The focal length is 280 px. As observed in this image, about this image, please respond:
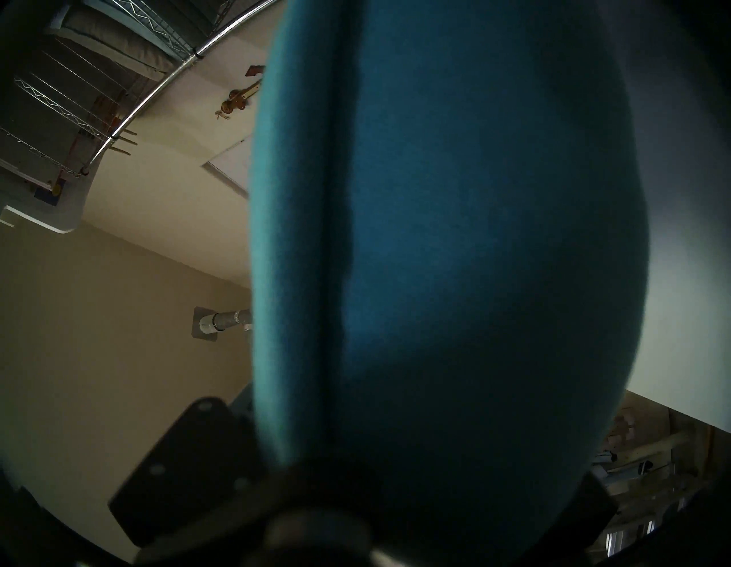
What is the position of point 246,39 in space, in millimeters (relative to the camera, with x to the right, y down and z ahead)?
(-432, -888, 868)

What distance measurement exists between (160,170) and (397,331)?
1861 millimetres

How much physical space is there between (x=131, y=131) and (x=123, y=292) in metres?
1.308

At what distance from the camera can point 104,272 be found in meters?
1.755

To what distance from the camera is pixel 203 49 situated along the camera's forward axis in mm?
490

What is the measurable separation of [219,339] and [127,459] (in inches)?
50.14

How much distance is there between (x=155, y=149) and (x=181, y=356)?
5.526 feet

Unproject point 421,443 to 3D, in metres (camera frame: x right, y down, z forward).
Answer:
(0.013, 0.036, 0.058)

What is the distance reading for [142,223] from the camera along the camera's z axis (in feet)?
5.854

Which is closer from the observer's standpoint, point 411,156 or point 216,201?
point 411,156

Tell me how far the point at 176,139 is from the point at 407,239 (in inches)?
64.84

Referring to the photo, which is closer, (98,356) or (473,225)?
(473,225)

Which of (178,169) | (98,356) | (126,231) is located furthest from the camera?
(126,231)

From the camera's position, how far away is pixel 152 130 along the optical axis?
1.146 meters

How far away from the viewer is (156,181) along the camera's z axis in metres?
1.464

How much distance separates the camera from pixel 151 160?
131.0cm

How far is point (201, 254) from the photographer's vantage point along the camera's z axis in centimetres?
229.2

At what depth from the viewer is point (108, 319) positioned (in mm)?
1723

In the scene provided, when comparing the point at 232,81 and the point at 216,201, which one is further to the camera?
the point at 216,201

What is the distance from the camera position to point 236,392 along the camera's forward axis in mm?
2563

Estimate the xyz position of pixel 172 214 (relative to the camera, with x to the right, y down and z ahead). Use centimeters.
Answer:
(-129.9, -45.4, 175.8)

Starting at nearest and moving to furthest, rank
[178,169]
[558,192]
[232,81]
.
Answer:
[558,192] < [232,81] < [178,169]

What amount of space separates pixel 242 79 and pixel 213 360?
7.574 feet
